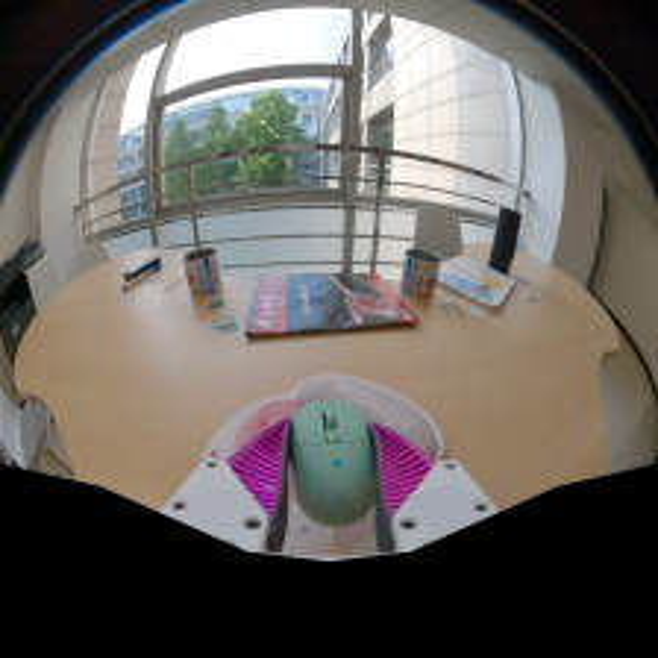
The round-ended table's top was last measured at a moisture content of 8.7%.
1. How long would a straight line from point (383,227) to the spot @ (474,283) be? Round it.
137 cm.
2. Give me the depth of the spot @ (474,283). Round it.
55 cm.
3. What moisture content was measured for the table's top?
8.7%
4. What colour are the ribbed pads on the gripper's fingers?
The ribbed pads are bright magenta.
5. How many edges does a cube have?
Twelve
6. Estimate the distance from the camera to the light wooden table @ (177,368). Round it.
32 cm.
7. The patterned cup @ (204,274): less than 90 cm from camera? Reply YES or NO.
YES.
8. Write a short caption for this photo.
A gripper at work by a big window
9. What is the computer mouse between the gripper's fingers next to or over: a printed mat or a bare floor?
A printed mat
